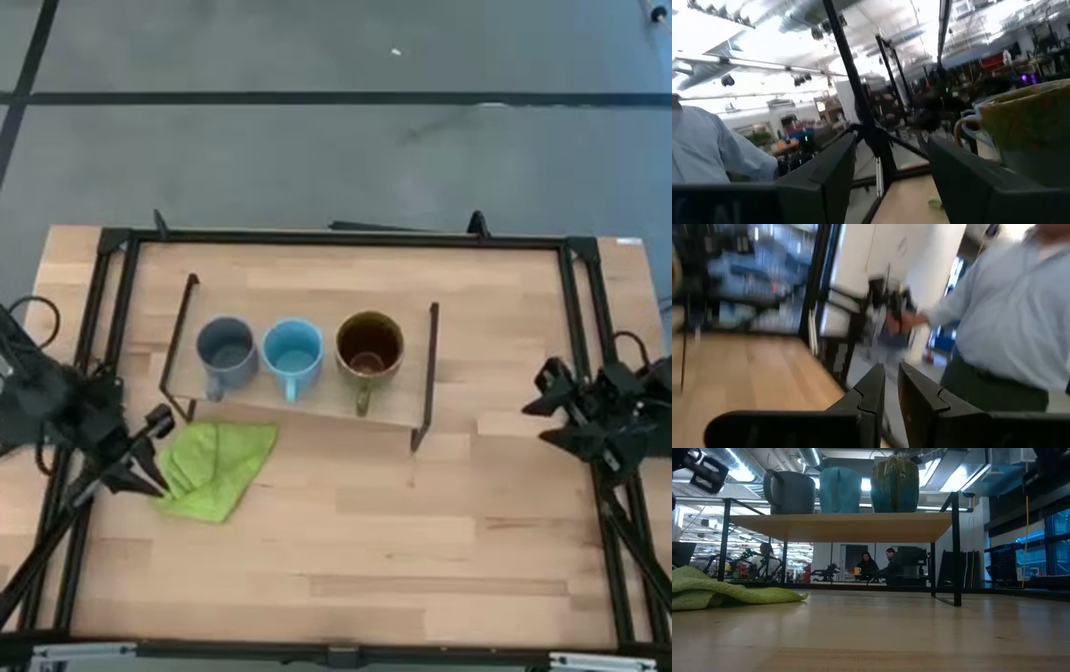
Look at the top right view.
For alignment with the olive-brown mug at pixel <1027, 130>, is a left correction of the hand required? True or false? False
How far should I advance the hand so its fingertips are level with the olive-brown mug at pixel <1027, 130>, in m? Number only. 0.103
